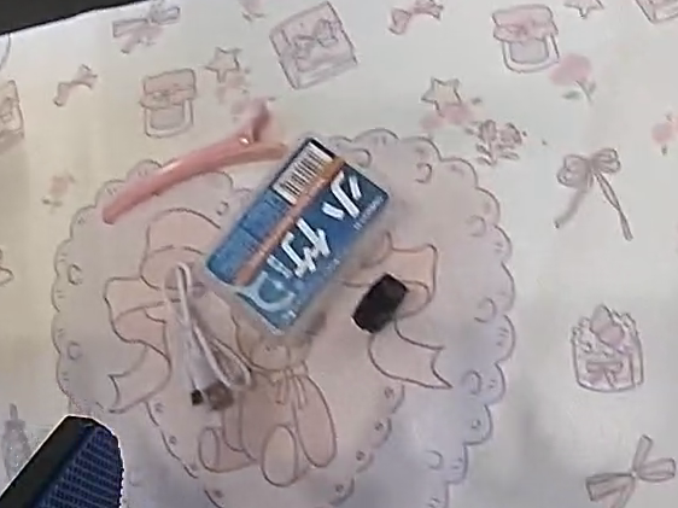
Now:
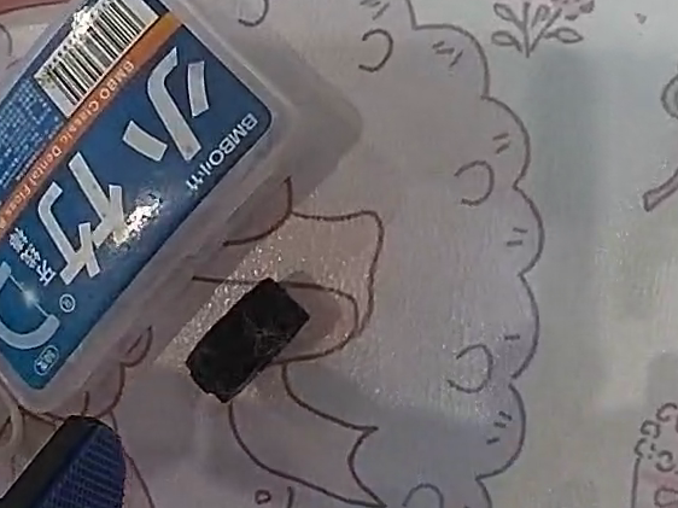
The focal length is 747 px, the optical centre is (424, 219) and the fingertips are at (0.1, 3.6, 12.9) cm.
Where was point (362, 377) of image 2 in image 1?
[434, 322]
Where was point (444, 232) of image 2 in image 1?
[465, 250]
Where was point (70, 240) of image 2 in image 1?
[299, 257]
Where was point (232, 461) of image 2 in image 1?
[370, 375]
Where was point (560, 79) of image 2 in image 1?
[509, 176]
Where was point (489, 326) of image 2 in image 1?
[491, 290]
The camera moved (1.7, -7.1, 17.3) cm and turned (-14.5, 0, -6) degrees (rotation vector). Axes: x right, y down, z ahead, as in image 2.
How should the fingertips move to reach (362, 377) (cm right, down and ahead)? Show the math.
In image 1: (434, 322)
Lens distortion: small
Without the rotation = (434, 322) rotated by (14.5, 0, 6) degrees = (433, 133)
Parallax in y = 133 − 377 = -244 px
Pixels from centre = 133 − 219 = -86 px
Depth = (focal length × move down − pixels from centre × move ahead) ÷ parallax = (747 × (-7.1) − (-86) × 17.3) ÷ (-244) = (-5303.7 − (-1487.8)) ÷ (-244) = -3815.9 ÷ (-244) = 15.6 cm
Right of the camera = (x − centre x) × depth ÷ focal length = (362 − 424) × 15.6 ÷ 747 = -1.3 cm
Down from the camera = (y − centre y) × depth ÷ focal length = (377 − 219) × 15.6 ÷ 747 = 3.3 cm
Offset = (right, down, depth) − fingertips = (-1.3, 3.3, 15.6) − (0.1, 3.6, 12.9) = (-1.4, -0.3, 2.7) cm
Would closing now pinch that exact spot? no
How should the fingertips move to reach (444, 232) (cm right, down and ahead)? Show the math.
In image 1: (465, 250)
Lens distortion: small
Without the rotation = (465, 250) rotated by (14.5, 0, 6) degrees = (472, 63)
Parallax in y = 63 − 232 = -169 px
Pixels from centre = 63 − 219 = -156 px
Depth = (focal length × move down − pixels from centre × move ahead) ÷ parallax = (747 × (-7.1) − (-156) × 17.3) ÷ (-169) = (-5303.7 − (-2698.8)) ÷ (-169) = -2604.9 ÷ (-169) = 15.4 cm
Right of the camera = (x − centre x) × depth ÷ focal length = (444 − 424) × 15.4 ÷ 747 = 0.4 cm
Down from the camera = (y − centre y) × depth ÷ focal length = (232 − 219) × 15.4 ÷ 747 = 0.3 cm
Offset = (right, down, depth) − fingertips = (0.4, 0.3, 15.4) − (0.1, 3.6, 12.9) = (0.3, -3.3, 2.5) cm
Would closing now pinch that exact spot? no
